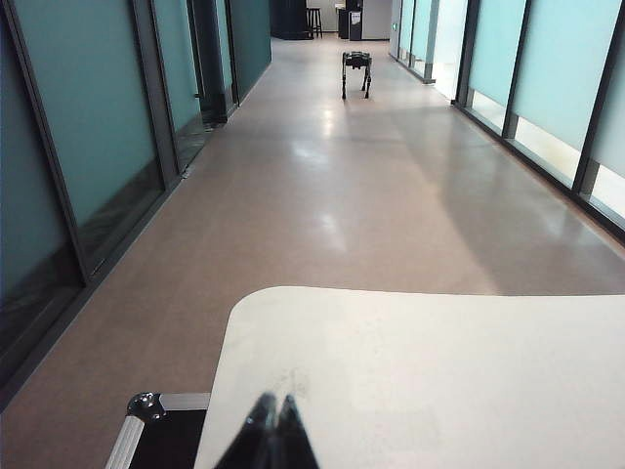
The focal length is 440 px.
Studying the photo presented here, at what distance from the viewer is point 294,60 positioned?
22.244 feet

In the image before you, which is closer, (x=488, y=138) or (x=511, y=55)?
(x=511, y=55)

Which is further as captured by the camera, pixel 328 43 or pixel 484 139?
pixel 328 43

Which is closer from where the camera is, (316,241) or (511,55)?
(316,241)

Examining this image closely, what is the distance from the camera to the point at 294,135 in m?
3.659

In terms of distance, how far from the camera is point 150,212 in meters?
2.298

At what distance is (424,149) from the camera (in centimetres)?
332.7

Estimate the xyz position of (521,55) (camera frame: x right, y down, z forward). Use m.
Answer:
(1.392, -1.250, 3.086)

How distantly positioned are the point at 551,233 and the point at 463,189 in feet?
2.014

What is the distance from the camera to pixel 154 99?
2361 millimetres

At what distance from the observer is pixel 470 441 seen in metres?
0.279

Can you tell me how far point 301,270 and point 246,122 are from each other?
2.538 m

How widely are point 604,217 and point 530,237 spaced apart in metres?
0.416

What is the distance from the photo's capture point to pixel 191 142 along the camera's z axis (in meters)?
3.108

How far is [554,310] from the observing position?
1.302 ft

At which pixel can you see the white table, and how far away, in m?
[439, 382], 0.322 m

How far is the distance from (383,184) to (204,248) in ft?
3.962

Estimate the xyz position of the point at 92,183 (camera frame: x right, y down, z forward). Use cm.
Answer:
(-90.0, -20.7, 175.6)
